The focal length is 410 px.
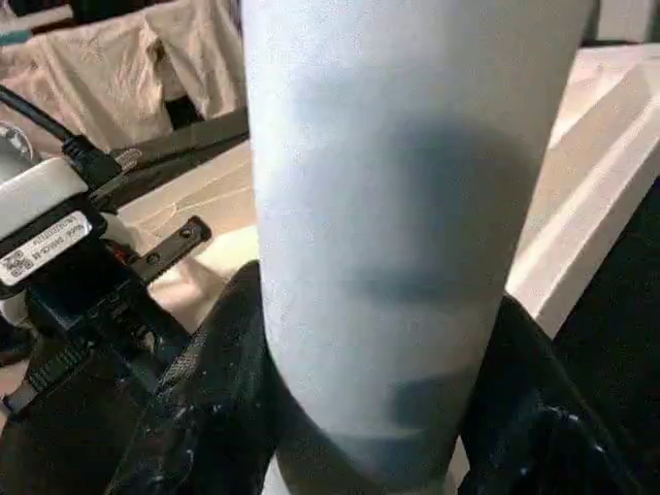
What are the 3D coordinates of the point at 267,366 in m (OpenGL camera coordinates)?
(-0.011, -0.020, -0.071)

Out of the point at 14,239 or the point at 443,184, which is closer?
the point at 443,184

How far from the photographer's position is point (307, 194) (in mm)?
51

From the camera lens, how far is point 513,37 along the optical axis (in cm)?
4.0

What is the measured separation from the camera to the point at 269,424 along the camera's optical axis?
0.238 ft

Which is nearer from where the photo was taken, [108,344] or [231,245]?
[108,344]

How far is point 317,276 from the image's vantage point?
0.182ft

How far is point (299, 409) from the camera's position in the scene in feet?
0.228

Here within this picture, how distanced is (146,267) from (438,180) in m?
0.222

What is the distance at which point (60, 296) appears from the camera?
206 mm

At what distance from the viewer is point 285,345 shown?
6.5 centimetres

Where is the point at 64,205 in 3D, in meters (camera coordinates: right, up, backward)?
(-0.124, 0.021, -0.188)

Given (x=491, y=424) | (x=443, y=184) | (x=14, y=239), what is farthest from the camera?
(x=14, y=239)

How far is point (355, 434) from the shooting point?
2.68 inches
